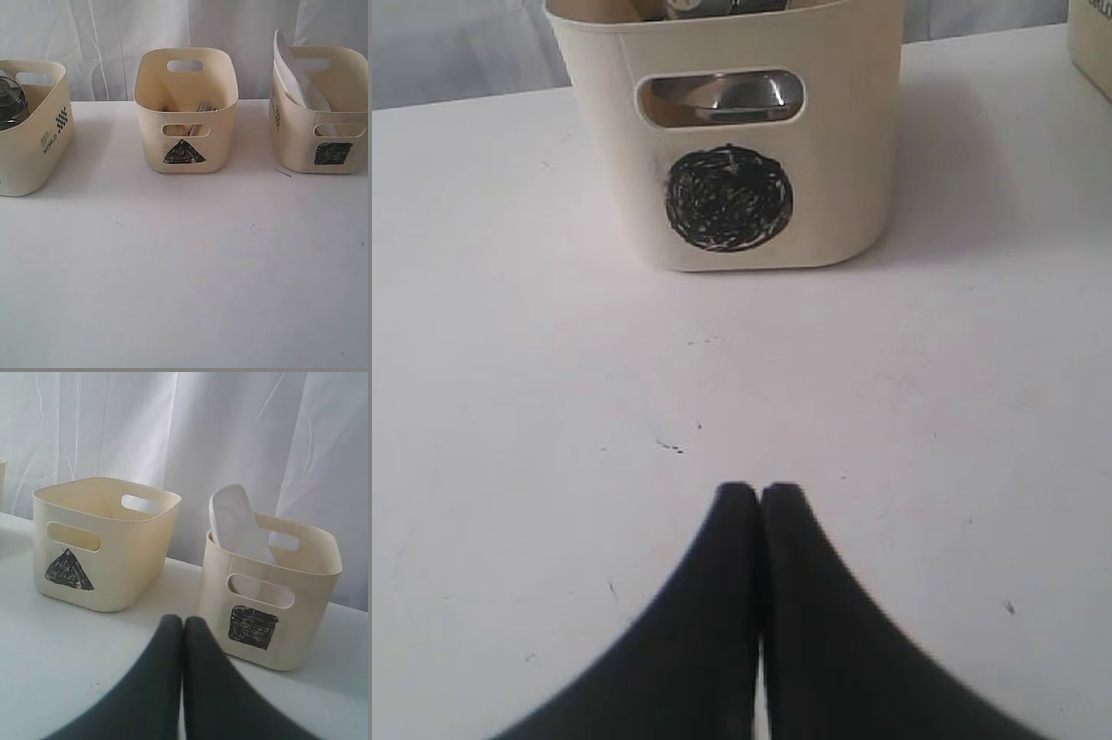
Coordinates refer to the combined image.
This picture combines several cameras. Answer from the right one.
the circle bin located at <850, 155> lateral side vs the fingertips ... right
the circle bin located at <850, 155> vertical misalignment, end effector frame ... up: 2.4 cm
approach-axis distance from the gripper tips to the circle bin located at <850, 155> ... 28.3 cm
